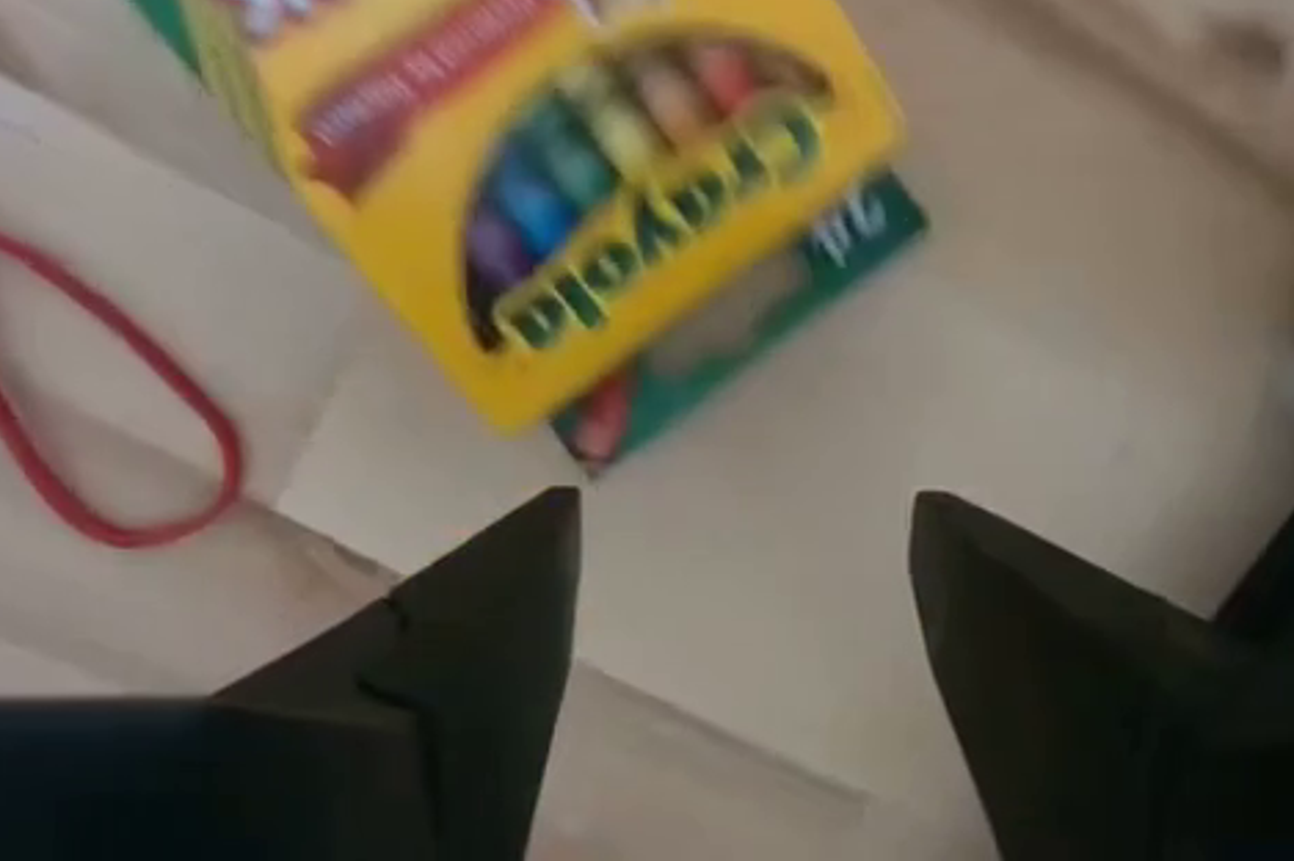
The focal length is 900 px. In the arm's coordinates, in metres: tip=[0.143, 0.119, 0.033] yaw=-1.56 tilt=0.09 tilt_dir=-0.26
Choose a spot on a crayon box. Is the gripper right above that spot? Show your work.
Crayon box: at (550, 117)
Spot straight below the gripper: (733, 403)
Offset right in the image ≈ -0.027 m
Offset up in the image ≈ 0.047 m
Image right, in the arm's axes = (cos(yaw), sin(yaw)) = (cos(-1.56), sin(-1.56)) = (0.011, -1.000)
Image up, in the arm's axes = (-sin(yaw), cos(yaw)) = (1.000, 0.011)
Move = offset right * image right + offset up * image up = -0.027 * (0.011, -1.000) + 0.047 * (1.000, 0.011) = (0.047, 0.028) m
Goal = tip + move = (0.143, 0.119) + (0.047, 0.028) = (0.190, 0.147) m
Distance to move = sqrt(0.047^2 + 0.028^2) = 0.055 m
Lined up (within 0.02 m)? 0.055 >= 0.02, so no
